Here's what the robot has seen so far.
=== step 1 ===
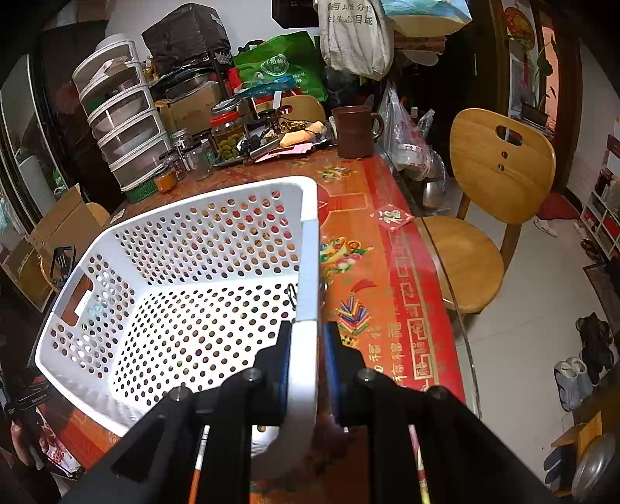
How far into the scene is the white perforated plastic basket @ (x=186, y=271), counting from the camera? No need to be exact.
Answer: Roughly 11 inches.
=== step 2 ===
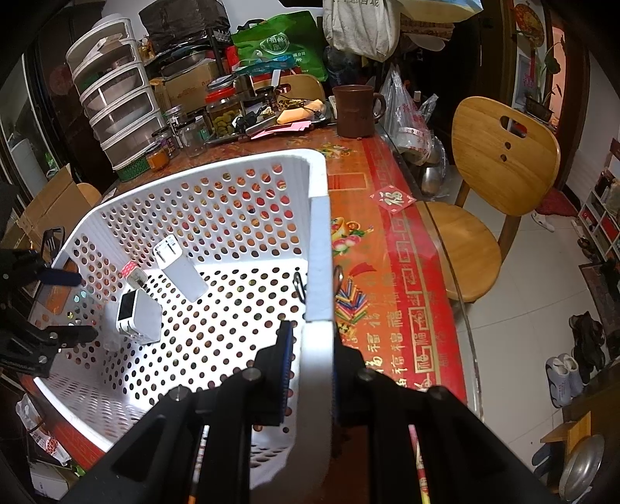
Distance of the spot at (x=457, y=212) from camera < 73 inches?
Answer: Yes.
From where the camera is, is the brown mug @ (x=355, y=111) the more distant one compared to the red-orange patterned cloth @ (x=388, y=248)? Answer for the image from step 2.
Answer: Yes.
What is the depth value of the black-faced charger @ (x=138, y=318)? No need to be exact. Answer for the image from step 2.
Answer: Roughly 7 inches.
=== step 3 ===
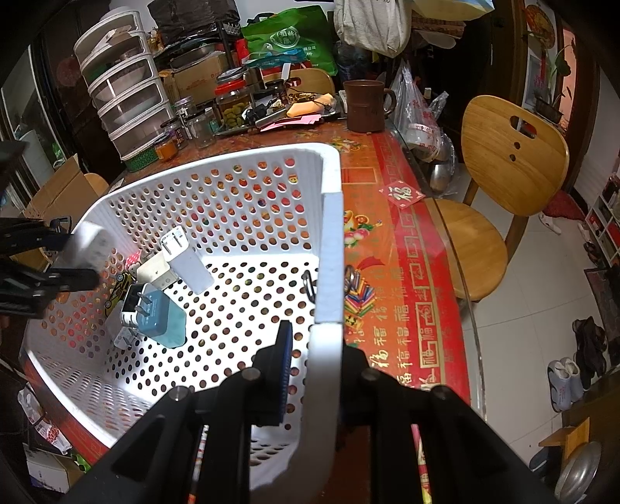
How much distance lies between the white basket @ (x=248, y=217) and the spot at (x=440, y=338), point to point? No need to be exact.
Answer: ~8 inches
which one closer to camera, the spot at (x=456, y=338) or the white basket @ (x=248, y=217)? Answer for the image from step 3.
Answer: The spot at (x=456, y=338) sits closer.
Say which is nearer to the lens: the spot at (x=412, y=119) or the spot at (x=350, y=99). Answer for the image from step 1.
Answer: The spot at (x=412, y=119) is closer to the camera.
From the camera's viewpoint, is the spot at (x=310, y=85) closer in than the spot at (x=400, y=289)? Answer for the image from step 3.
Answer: No.
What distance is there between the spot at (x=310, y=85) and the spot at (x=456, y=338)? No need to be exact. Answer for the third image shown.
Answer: ~40 inches
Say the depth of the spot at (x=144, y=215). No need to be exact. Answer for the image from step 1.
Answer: Its depth is about 9 inches.
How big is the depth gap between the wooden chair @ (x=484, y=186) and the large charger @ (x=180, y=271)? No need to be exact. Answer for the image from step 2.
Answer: The wooden chair @ (x=484, y=186) sits 16 inches further back.
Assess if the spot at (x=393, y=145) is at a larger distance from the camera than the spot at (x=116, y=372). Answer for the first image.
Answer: Yes.
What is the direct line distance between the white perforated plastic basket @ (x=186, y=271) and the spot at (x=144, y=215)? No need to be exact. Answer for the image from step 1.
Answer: Around 4 inches.
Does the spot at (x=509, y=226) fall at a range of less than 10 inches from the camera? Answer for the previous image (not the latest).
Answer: No.
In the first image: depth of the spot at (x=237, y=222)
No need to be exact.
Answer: That's 9 inches.
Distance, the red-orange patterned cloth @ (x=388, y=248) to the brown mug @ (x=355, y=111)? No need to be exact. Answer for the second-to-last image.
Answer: 13 inches or so.
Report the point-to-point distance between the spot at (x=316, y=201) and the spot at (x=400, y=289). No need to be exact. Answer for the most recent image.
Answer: Around 5 inches.
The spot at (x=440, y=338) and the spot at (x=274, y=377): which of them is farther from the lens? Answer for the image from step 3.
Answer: The spot at (x=440, y=338) sits farther back.
